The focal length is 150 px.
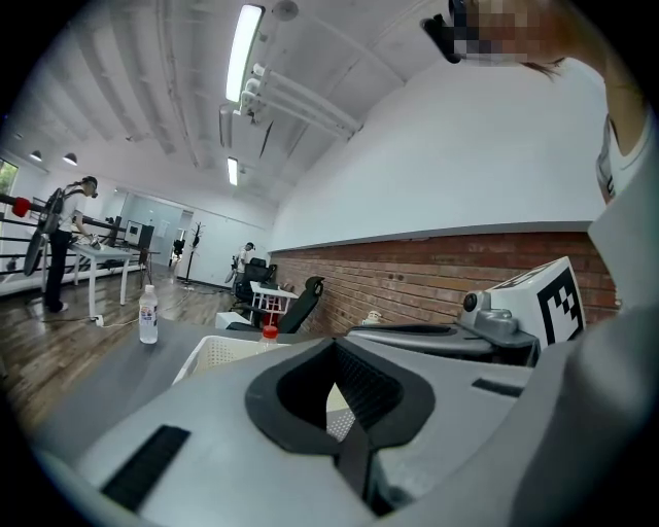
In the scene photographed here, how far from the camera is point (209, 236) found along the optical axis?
3.860 meters

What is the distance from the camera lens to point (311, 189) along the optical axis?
2319mm

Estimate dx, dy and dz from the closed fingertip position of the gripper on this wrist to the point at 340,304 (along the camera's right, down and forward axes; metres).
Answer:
(0.074, 0.313, 1.198)

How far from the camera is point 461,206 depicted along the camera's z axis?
0.537 meters

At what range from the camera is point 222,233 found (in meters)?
4.062

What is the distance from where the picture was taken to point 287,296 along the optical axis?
6.559 ft

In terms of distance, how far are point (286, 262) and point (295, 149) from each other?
84.23 inches

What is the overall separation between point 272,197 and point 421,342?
5323 mm

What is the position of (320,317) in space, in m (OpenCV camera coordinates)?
(-0.100, 0.562, 1.508)

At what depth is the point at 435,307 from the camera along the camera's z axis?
67.2 cm

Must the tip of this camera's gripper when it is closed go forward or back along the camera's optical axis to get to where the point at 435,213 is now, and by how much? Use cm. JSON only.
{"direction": "forward", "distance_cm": 53.5}

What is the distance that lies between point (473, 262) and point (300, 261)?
2.103 metres

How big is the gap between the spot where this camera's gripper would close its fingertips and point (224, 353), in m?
0.434

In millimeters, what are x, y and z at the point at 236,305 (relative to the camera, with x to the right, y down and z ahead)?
(-2080, 965, 3069)

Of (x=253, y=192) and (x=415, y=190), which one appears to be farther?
(x=253, y=192)

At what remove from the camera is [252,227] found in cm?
451.5

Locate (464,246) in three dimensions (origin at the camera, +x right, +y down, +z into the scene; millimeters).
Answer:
(637, -72, 606)

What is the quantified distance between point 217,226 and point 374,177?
15.376ft

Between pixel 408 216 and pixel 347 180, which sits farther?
pixel 347 180

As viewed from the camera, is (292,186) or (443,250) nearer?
(443,250)

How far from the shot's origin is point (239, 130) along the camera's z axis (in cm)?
162.9

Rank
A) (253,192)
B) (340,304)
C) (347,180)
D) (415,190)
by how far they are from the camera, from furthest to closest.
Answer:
1. (253,192)
2. (347,180)
3. (340,304)
4. (415,190)

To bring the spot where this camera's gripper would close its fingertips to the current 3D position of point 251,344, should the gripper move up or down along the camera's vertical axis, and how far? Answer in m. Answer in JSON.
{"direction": "down", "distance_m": 0.181}

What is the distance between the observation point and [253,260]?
10.350ft

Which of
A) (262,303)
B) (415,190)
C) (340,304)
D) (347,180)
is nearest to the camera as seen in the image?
(415,190)

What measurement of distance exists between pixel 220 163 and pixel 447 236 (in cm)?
530.0

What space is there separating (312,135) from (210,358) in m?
2.862
